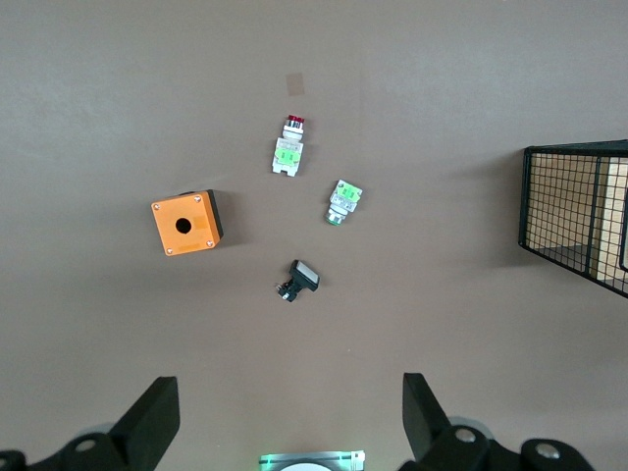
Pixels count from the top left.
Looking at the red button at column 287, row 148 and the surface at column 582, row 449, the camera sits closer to the red button at column 287, row 148.
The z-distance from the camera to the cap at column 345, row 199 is 21.9 in.
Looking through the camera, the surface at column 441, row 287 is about 24.6 in away.
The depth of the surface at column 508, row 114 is 22.0 in.
